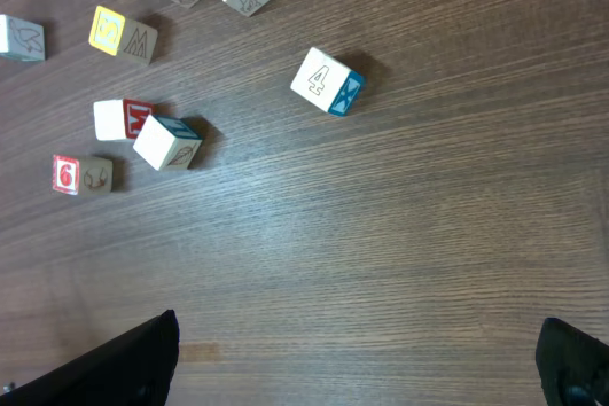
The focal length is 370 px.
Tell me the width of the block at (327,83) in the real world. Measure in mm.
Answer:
40
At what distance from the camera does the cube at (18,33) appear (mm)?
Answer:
316
